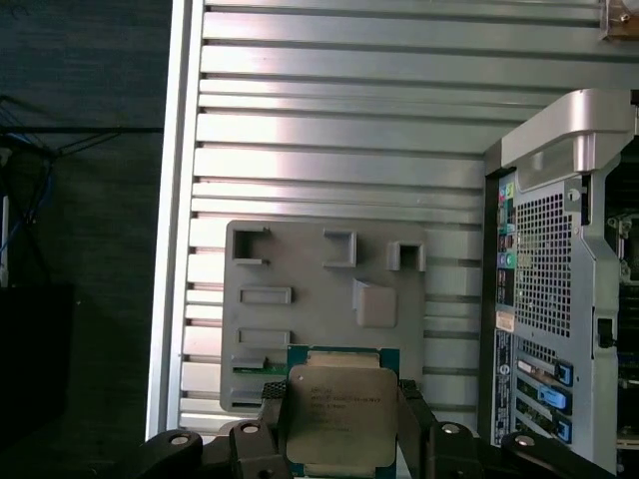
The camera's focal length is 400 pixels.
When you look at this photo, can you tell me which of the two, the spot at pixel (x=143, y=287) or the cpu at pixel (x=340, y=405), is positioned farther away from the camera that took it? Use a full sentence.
Of the spot at pixel (x=143, y=287) and the cpu at pixel (x=340, y=405), the one sitting further away is the spot at pixel (x=143, y=287).
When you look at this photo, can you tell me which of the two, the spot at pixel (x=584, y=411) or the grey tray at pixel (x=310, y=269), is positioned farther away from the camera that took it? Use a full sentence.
Of the spot at pixel (x=584, y=411) and the grey tray at pixel (x=310, y=269), the one sitting further away is the grey tray at pixel (x=310, y=269).
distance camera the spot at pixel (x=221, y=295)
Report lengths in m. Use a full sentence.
The z-distance from the camera to the spot at pixel (x=221, y=295) is 0.439 m.
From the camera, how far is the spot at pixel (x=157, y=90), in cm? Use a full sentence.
The distance between the lens and the spot at pixel (x=157, y=90) is 131.5 cm.
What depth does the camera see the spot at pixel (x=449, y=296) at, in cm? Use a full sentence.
The estimated depth of the spot at pixel (x=449, y=296) from the camera is 43.5 cm.
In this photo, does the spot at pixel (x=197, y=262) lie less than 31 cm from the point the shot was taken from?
No.
